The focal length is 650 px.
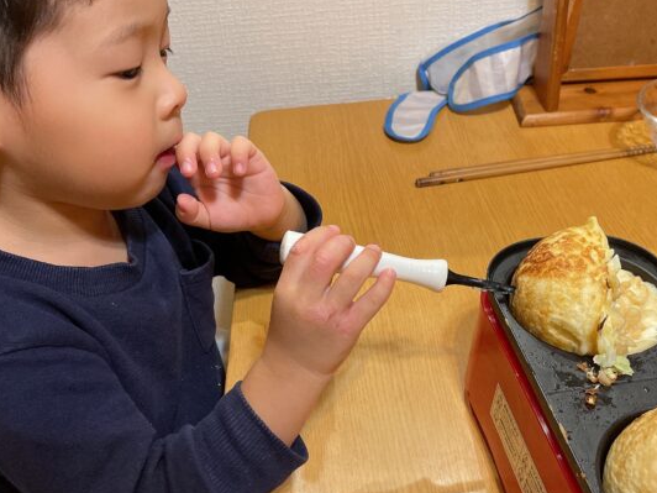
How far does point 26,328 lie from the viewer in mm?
520

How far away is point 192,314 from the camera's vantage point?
0.73 meters

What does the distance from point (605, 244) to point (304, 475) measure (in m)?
0.33

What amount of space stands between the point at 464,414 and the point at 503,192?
0.37 m

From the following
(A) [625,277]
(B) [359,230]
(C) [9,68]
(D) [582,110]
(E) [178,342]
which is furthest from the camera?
(D) [582,110]

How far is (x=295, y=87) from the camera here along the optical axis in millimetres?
1164

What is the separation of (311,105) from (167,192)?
17.1 inches

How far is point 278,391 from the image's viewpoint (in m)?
0.55

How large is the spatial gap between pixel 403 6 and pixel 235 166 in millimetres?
525

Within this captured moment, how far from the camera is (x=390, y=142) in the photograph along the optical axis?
1014mm

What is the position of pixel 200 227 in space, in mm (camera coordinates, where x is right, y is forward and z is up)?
(-159, 798, 23)

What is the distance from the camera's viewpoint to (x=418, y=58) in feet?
3.76

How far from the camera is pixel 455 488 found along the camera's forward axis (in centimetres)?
57

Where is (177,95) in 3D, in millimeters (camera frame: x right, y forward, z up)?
(-130, 550, 129)

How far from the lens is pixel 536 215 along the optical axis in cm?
85

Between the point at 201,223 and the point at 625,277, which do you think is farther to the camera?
the point at 201,223

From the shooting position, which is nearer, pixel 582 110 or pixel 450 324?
pixel 450 324

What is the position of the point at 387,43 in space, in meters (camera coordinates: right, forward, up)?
(0.10, 1.12, 0.35)

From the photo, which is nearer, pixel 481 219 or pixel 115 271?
pixel 115 271

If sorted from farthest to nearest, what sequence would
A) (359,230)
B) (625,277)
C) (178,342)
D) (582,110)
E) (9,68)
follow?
(582,110), (359,230), (178,342), (625,277), (9,68)

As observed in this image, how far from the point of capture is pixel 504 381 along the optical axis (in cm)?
54

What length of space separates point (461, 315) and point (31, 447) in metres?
0.45

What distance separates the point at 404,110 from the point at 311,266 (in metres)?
0.59
